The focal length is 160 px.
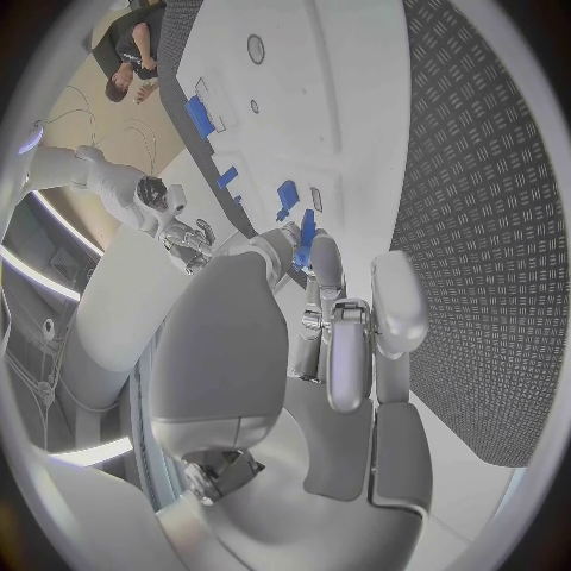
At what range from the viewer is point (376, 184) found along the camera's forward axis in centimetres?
10.0

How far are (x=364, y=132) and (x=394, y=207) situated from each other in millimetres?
50

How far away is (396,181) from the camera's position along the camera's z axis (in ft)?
0.283

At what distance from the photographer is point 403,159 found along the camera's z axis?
0.244 feet

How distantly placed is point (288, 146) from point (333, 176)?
0.052 metres

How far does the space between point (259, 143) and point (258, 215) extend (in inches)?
7.21

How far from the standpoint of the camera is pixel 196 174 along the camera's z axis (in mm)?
1157

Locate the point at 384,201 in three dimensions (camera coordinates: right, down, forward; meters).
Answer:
(0.074, -0.052, 0.104)

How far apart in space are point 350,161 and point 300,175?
60mm

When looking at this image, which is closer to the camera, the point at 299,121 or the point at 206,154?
the point at 299,121

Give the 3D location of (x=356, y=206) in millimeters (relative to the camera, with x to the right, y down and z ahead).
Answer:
(61, -57, 130)

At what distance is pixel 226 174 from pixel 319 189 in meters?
0.190

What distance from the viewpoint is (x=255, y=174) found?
9.11 inches

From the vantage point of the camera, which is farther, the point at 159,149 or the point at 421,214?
the point at 159,149

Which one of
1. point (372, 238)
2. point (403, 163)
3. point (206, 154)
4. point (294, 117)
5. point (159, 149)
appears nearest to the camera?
point (403, 163)

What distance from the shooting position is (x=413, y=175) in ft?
0.254

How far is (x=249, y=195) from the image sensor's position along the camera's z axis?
0.291 metres

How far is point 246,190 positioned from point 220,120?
0.131 m

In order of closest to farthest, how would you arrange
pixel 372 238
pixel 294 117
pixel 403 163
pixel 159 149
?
pixel 403 163 < pixel 294 117 < pixel 372 238 < pixel 159 149

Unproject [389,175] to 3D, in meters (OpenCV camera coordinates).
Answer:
(0.069, -0.061, 0.087)

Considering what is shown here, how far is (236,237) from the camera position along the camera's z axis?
1.556 metres

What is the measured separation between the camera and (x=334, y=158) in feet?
0.368

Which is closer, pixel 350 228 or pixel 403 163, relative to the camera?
pixel 403 163
